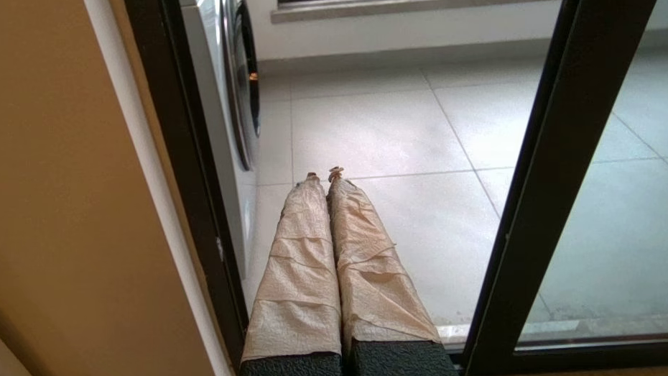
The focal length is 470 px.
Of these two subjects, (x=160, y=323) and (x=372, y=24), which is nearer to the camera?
(x=160, y=323)

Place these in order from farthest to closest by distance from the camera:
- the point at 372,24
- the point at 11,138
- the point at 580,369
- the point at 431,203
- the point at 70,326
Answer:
the point at 372,24, the point at 431,203, the point at 580,369, the point at 70,326, the point at 11,138

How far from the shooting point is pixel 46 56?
36.2 cm

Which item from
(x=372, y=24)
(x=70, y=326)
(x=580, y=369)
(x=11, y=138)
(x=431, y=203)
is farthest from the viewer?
(x=372, y=24)

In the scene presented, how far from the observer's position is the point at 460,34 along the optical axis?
1882 mm

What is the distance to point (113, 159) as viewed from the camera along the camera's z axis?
0.426 meters

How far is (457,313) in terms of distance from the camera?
3.494ft

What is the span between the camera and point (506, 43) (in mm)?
1918

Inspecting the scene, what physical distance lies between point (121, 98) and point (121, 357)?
38.6 cm

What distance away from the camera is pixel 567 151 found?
625mm

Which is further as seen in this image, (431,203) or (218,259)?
(431,203)

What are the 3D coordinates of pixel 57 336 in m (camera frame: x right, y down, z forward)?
(-0.358, 0.193, 0.562)

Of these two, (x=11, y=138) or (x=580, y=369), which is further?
(x=580, y=369)

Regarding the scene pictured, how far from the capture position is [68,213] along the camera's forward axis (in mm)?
453

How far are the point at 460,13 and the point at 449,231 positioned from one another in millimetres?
976

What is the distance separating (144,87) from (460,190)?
1.060m

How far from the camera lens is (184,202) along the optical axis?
563mm

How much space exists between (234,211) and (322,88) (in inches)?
38.48

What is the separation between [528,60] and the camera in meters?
1.922

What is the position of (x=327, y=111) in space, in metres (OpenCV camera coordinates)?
(-0.024, -0.268, 1.698)

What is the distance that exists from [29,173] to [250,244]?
0.721m

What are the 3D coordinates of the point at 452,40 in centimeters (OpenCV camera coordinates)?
(45.1, -55.9, 189.5)

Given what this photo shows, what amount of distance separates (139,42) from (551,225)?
0.596 metres
